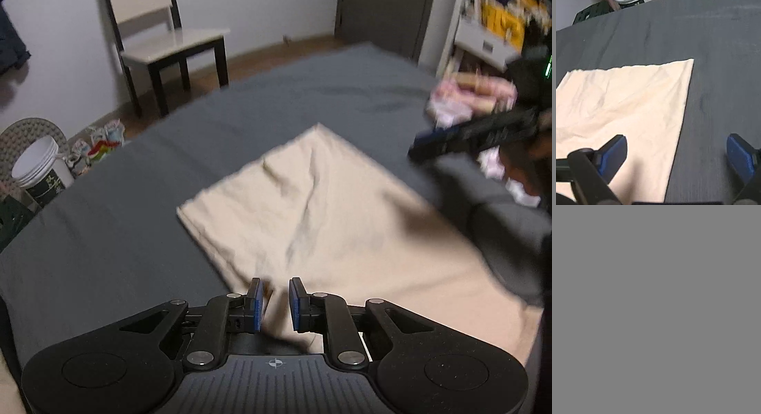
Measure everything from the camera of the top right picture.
Input: Say how far pixel (578,14) is from pixel (571,141). In cm, please. Round it. Leave out the unit.
Output: 118
Input: Say how far pixel (575,168) is from pixel (699,124). In cm, please. Round it. Leave out the unit.
Output: 15
Input: Say how far pixel (683,159) is from pixel (681,68). In cm, please. Round it. Leave out the unit.
Output: 11
Input: So is pixel (681,68) further from the camera than 36 cm, would you say? Return a boolean.
Output: False
Input: Checking: how far is pixel (578,14) from my camera right now (cm)? Round it. Leave out the unit.
Output: 123
Input: From the camera, how far is pixel (683,159) (cm)? Round it. Leave out the unit.
Output: 20
